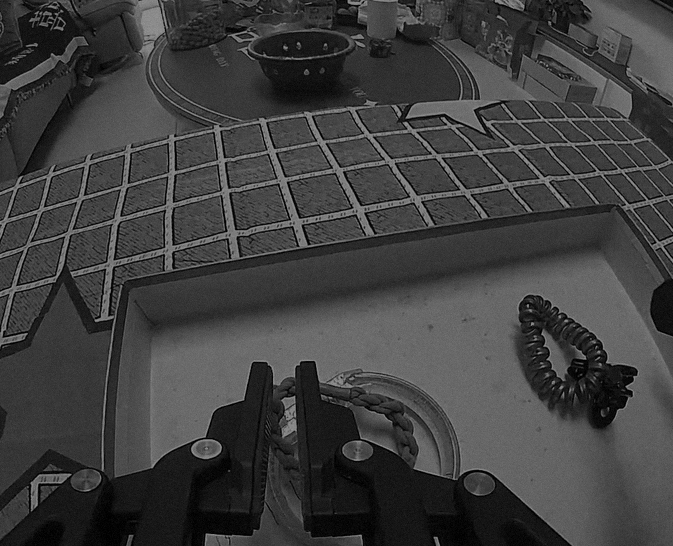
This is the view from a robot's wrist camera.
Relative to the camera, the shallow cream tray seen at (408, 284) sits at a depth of 21.4 cm.
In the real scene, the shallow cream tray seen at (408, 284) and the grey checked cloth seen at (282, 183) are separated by 12.4 cm, point to point.
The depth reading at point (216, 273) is 18.3 cm.
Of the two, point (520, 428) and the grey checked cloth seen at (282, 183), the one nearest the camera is point (520, 428).
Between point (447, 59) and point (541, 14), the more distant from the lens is point (541, 14).
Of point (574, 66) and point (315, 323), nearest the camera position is point (315, 323).
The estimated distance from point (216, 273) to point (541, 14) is 252.3 cm.
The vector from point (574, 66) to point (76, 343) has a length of 219.0 cm.
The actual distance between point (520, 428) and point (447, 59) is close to 83.2 cm.
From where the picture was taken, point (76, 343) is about 18.8 cm away.
